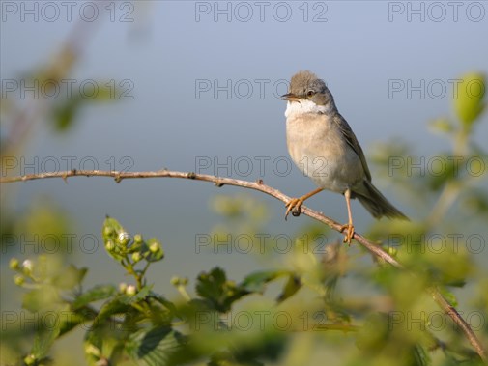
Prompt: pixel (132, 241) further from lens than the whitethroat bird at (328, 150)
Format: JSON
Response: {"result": false}

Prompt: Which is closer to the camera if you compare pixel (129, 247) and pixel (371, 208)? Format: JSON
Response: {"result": "pixel (129, 247)"}

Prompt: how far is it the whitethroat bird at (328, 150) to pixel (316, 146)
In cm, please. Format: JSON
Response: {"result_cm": 0.8}

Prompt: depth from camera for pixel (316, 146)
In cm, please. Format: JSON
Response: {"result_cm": 61.8}

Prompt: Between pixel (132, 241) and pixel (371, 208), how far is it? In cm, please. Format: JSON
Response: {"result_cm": 31.9}

